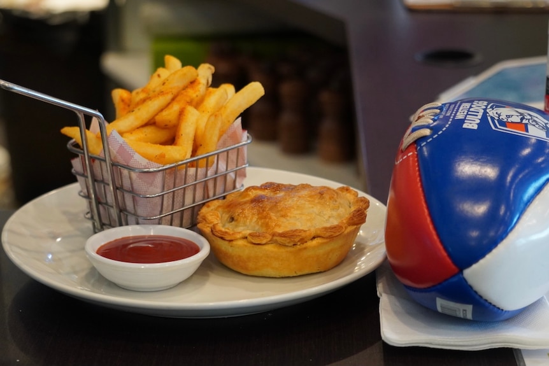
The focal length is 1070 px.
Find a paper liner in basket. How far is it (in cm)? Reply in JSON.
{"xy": [163, 180], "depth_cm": 75.1}
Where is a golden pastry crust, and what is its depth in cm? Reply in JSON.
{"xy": [283, 228], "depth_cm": 69.7}
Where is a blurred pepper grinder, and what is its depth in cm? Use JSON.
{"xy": [293, 117], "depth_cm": 167.1}
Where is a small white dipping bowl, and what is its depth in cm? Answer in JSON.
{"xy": [146, 269], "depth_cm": 66.8}
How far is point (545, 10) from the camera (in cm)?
141.4
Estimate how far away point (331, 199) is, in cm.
73.3
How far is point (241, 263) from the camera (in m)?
0.702
